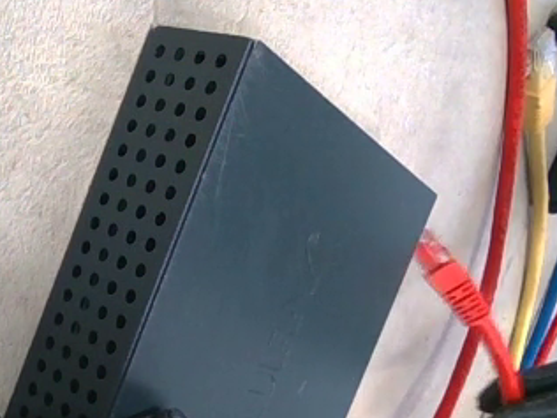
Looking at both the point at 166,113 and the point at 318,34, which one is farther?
the point at 318,34

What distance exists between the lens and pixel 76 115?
139 millimetres

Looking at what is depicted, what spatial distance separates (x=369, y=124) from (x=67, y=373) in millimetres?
127

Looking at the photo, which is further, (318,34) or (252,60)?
(318,34)

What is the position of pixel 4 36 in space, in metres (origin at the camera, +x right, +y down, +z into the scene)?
(-0.045, -0.029, 0.122)

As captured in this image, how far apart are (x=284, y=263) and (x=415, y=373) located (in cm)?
17.3

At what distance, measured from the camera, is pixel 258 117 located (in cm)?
14.6

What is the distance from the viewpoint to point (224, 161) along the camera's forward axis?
5.55 inches

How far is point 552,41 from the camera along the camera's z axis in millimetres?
322

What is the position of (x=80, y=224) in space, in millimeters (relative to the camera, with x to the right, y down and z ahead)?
(-39, 3, 144)

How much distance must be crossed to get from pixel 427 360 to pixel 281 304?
0.174 m

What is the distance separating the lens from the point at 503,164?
32.3 centimetres

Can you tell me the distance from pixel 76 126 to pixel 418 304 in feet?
0.630

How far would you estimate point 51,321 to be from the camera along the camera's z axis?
141 millimetres

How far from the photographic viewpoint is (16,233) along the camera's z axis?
0.438ft

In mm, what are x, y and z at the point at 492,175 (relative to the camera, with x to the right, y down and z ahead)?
(81, -12, 324)

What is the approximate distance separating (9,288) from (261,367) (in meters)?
0.061

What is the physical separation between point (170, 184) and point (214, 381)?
0.045 m

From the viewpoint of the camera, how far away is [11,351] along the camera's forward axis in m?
0.139

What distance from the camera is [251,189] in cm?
14.9
